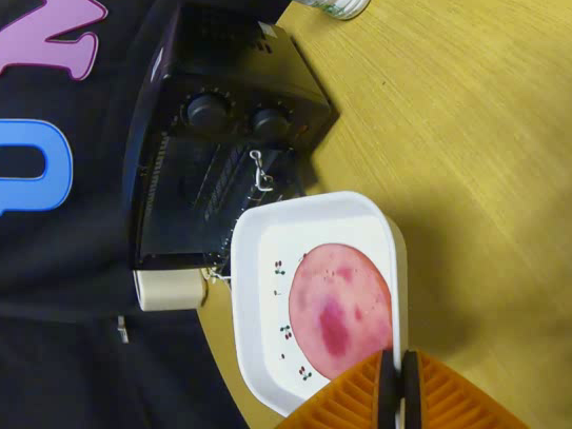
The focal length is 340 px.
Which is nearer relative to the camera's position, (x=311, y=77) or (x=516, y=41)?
(x=516, y=41)

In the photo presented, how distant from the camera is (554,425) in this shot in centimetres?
16.3

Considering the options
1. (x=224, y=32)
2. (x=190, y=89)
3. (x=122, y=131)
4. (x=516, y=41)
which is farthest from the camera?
(x=122, y=131)

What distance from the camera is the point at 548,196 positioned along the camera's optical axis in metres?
0.180

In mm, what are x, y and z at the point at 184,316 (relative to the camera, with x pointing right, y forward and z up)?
(-381, 1145, -396)

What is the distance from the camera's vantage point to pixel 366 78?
32.7cm

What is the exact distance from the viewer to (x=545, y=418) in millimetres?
172

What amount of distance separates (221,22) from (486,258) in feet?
1.414

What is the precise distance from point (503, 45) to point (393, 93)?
11.7 cm

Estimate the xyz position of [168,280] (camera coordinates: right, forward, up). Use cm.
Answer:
(-27.5, 73.7, -16.3)

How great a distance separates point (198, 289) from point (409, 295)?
22.96 inches

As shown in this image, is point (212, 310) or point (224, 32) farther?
point (212, 310)

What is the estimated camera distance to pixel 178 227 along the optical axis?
0.464m

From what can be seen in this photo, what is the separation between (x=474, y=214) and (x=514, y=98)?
0.107 metres

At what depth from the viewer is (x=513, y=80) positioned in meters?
0.194

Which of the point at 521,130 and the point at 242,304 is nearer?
the point at 521,130

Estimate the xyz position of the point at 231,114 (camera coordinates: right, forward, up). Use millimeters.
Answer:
(-57, 312, 104)

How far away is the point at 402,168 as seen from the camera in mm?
288

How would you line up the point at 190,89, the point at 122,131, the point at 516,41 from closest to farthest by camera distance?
1. the point at 516,41
2. the point at 190,89
3. the point at 122,131

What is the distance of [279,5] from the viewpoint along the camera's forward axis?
1.991 feet

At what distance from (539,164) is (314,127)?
0.769ft

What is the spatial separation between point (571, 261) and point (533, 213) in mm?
48

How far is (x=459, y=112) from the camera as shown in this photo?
23.6 centimetres
